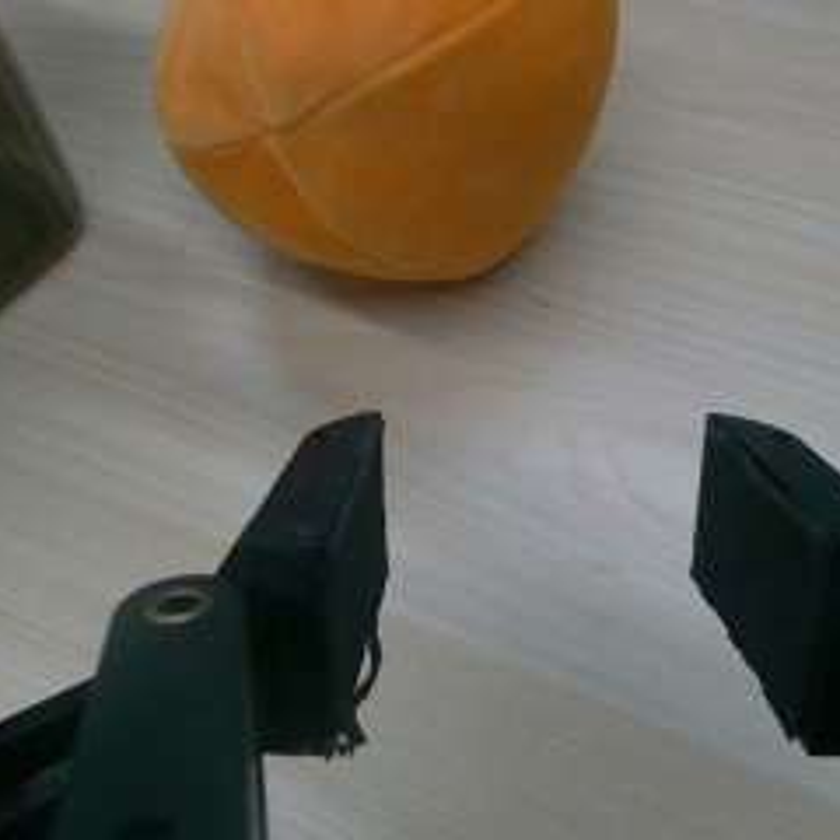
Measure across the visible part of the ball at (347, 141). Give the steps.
Physical size ≈ 11.2 cm
Edges: (166, 141), (586, 141)
Apparent size = 586 − 166 = 420 px
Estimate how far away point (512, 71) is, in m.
0.18
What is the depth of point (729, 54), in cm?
31.2
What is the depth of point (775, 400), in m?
0.23
